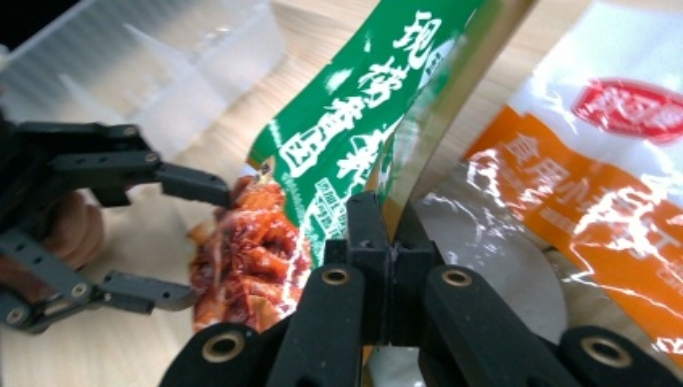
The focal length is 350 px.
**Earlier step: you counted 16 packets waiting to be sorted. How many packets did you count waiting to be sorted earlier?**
16 packets

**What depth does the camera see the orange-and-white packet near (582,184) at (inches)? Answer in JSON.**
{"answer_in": 5.2}

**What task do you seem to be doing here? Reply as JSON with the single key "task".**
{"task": "handling a green food packet on a table"}

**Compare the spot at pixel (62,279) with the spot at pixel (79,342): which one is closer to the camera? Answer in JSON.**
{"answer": "spot at pixel (62,279)"}

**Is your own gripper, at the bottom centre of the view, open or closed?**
Closed, or nearly so

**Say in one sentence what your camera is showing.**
Two black grippers are at a green food packet with a picture of red food on it, with an orange-and-white packet and a clear plastic container nearby on a light wooden surface.

